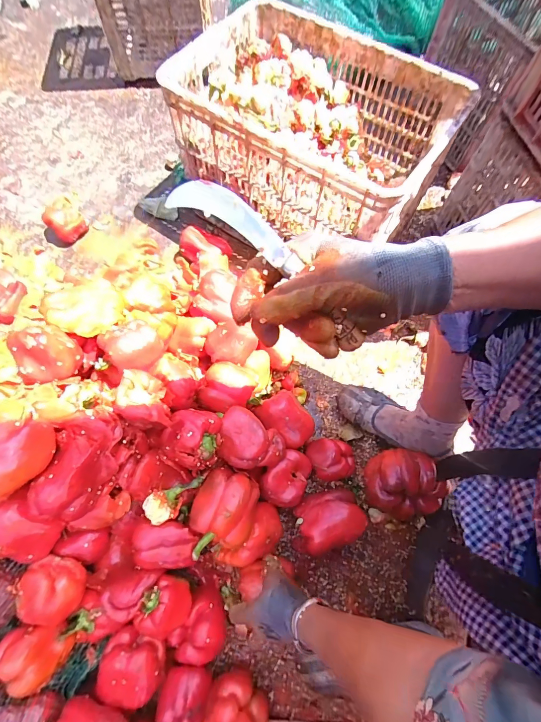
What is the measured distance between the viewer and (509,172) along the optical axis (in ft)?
2.167

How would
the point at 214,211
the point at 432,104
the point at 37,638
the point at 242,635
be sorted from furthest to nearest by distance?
the point at 432,104 > the point at 242,635 > the point at 37,638 > the point at 214,211

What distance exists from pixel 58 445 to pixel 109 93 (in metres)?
1.212

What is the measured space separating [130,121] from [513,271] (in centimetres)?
121.1

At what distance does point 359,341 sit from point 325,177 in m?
0.427

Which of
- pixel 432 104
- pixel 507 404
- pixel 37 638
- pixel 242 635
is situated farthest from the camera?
pixel 432 104

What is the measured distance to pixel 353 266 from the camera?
0.229 meters

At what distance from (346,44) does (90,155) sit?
0.744 m

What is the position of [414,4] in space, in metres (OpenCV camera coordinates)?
(0.458, -1.120, 1.127)

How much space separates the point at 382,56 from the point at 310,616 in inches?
38.73

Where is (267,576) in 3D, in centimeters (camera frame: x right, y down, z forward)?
(-0.4, 31.7, 46.2)

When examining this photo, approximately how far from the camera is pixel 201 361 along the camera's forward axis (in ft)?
2.137

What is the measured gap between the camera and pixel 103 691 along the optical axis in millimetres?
427

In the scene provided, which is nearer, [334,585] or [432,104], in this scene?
[334,585]

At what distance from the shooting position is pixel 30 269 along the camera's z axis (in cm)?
84.7

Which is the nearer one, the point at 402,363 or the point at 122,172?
the point at 402,363

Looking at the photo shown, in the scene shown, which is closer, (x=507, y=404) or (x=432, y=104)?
(x=507, y=404)

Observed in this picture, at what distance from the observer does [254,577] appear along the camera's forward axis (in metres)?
0.498

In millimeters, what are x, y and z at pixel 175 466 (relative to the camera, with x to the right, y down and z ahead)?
(-146, 164, 497)

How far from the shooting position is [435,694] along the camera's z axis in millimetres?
210

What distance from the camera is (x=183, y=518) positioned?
0.504 metres

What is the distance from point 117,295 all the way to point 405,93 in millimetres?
722

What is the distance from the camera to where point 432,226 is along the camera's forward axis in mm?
908
